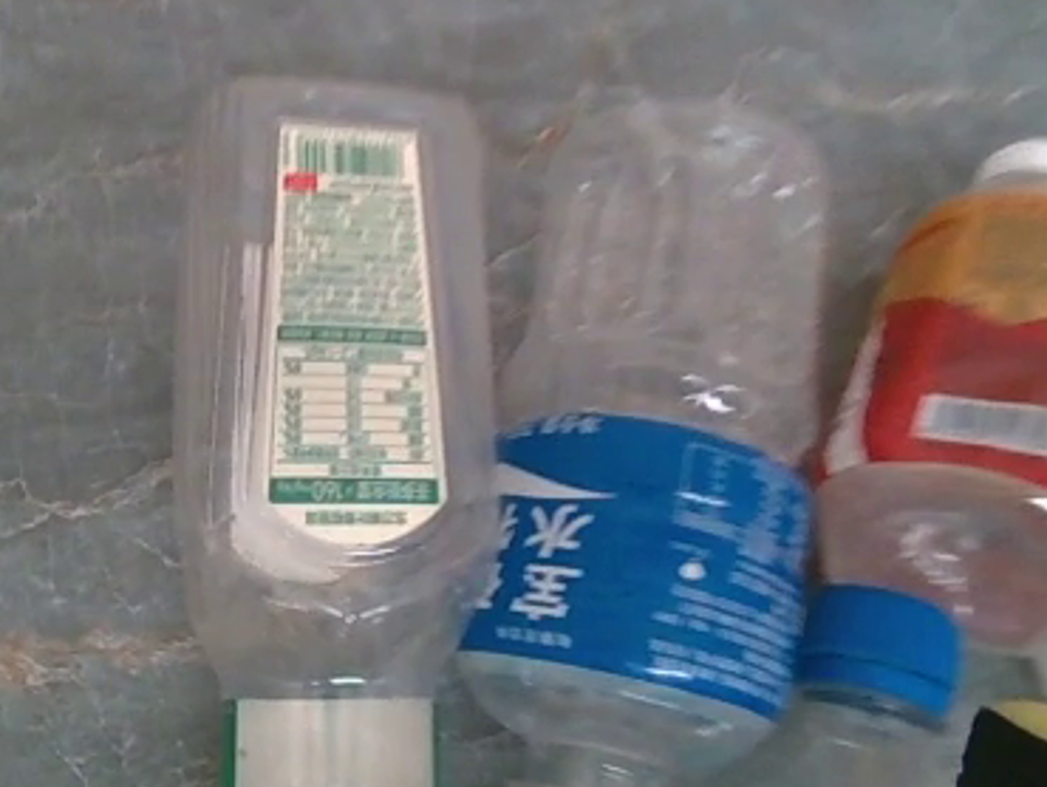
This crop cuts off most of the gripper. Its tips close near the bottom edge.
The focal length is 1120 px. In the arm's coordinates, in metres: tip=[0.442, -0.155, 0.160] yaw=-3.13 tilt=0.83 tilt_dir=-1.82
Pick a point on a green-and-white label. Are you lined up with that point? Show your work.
Green-and-white label: pixel (355, 440)
Where the gripper would land, going straight down: (255, 763)
Gap right in the picture ≈ 0.013 m
Gap up in the picture ≈ 0.052 m
Picture right, in the arm's axes = (cos(yaw), sin(yaw)) = (cos(-3.13), sin(-3.13)) = (-1.000, -0.012)
Picture up, in the arm's axes = (-sin(yaw), cos(yaw)) = (0.012, -1.000)
Move = gap right * picture right + gap up * picture up = 0.013 * (-1.000, -0.012) + 0.052 * (0.012, -1.000) = (-0.012, -0.052) m
Goal = tip + move = (0.442, -0.155) + (-0.012, -0.052) = (0.430, -0.207) m
Distance to move = sqrt((-0.012)^2 + (-0.052)^2) = 0.053 m
Lined up (within 0.02 m)? 0.053 >= 0.02, so no
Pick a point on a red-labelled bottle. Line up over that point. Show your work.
Red-labelled bottle: pixel (983, 465)
Where the gripper would land, going straight down: (255, 763)
Gap right in the picture ≈ 0.133 m
Gap up in the picture ≈ 0.051 m
Picture right, in the arm's axes = (cos(yaw), sin(yaw)) = (cos(-3.13), sin(-3.13)) = (-1.000, -0.012)
Picture up, in the arm's axes = (-sin(yaw), cos(yaw)) = (0.012, -1.000)
Move = gap right * picture right + gap up * picture up = 0.133 * (-1.000, -0.012) + 0.051 * (0.012, -1.000) = (-0.132, -0.053) m
Goal = tip + move = (0.442, -0.155) + (-0.132, -0.053) = (0.310, -0.208) m
Distance to move = sqrt((-0.132)^2 + (-0.053)^2) = 0.142 m
Lined up before moving (within 0.02 m)? 0.142 >= 0.02, so no
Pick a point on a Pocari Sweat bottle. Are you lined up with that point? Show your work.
Pocari Sweat bottle: pixel (629, 644)
Where the gripper would land, going straight down: (255, 763)
Gap right in the picture ≈ 0.059 m
Gap up in the picture ≈ 0.018 m
Picture right, in the arm's axes = (cos(yaw), sin(yaw)) = (cos(-3.13), sin(-3.13)) = (-1.000, -0.012)
Picture up, in the arm's axes = (-sin(yaw), cos(yaw)) = (0.012, -1.000)
Move = gap right * picture right + gap up * picture up = 0.059 * (-1.000, -0.012) + 0.018 * (0.012, -1.000) = (-0.059, -0.019) m
Goal = tip + move = (0.442, -0.155) + (-0.059, -0.019) = (0.383, -0.174) m
Distance to move = sqrt((-0.059)^2 + (-0.019)^2) = 0.062 m
Lined up (within 0.02 m)? 0.062 >= 0.02, so no
